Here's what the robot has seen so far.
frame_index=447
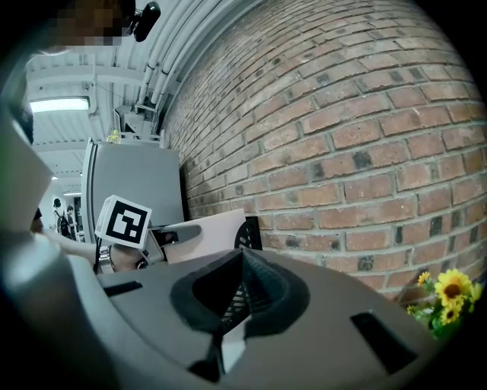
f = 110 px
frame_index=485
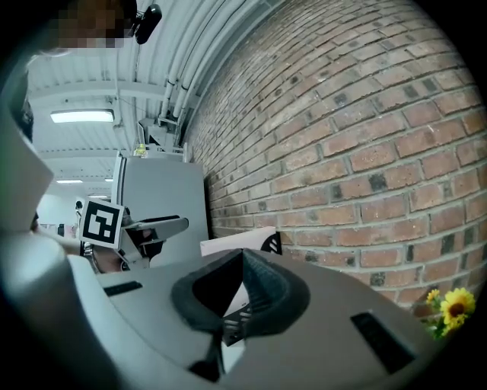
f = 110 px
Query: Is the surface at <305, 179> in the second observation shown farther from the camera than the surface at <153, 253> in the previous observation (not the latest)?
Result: Yes
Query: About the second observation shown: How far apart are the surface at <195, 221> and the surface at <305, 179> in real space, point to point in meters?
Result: About 0.628 meters
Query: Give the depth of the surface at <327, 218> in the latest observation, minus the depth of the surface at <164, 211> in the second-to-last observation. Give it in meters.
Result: -0.306 meters
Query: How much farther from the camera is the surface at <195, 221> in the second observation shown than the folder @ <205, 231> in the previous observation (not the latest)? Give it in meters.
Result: 0.410 meters
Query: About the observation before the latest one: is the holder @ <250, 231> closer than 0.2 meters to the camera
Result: No
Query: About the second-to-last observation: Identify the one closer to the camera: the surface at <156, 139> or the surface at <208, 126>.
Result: The surface at <208, 126>
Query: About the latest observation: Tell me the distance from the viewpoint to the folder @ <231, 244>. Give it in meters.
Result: About 0.280 meters
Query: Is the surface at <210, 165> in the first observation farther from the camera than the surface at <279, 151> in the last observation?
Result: Yes
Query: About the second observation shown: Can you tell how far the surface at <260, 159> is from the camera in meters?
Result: About 0.443 meters
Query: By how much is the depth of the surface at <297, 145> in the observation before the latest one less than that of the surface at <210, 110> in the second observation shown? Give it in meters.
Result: 0.613 meters
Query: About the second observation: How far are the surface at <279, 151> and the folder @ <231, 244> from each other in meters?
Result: About 0.327 meters
